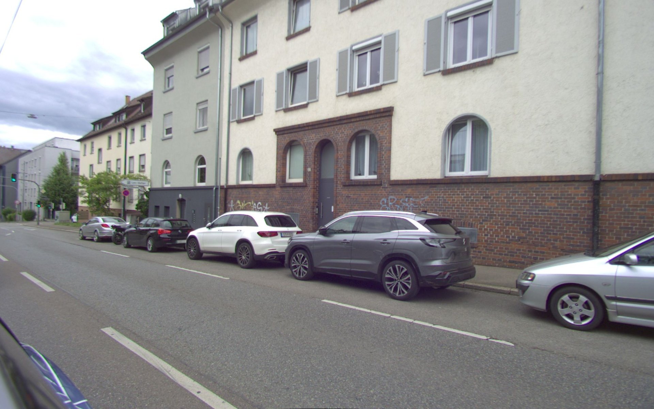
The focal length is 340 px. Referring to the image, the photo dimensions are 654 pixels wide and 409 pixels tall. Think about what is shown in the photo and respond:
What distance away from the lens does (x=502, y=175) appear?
9.03 meters

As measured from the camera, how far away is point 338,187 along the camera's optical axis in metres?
12.7

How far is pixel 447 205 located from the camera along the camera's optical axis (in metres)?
9.97

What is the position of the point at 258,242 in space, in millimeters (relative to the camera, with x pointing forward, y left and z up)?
(9403, 1764, -1039)

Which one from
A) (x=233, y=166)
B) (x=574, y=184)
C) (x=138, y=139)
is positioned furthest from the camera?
(x=138, y=139)

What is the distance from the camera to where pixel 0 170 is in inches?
3115

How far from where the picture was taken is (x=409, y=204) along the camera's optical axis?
10.7 meters

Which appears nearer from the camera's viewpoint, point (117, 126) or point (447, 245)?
point (447, 245)

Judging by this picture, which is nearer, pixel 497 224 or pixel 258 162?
pixel 497 224

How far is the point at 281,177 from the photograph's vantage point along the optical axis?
1468 cm

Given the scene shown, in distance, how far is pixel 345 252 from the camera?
6.94 meters

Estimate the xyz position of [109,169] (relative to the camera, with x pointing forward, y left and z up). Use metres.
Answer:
(39.01, 24.41, 3.79)

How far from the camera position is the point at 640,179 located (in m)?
7.24

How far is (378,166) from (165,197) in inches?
626

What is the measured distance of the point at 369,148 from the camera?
12171 millimetres

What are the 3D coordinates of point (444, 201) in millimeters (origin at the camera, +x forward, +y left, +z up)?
(9967, -3599, 41)

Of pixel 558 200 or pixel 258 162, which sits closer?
pixel 558 200

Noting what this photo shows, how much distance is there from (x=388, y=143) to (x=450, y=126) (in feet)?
6.66

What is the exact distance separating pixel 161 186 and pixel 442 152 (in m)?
19.2

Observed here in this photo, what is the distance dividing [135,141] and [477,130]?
110ft

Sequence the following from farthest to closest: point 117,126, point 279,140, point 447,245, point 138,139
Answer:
point 117,126 → point 138,139 → point 279,140 → point 447,245

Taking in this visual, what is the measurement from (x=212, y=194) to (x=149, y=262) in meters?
8.31

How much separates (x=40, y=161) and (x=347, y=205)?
241 ft
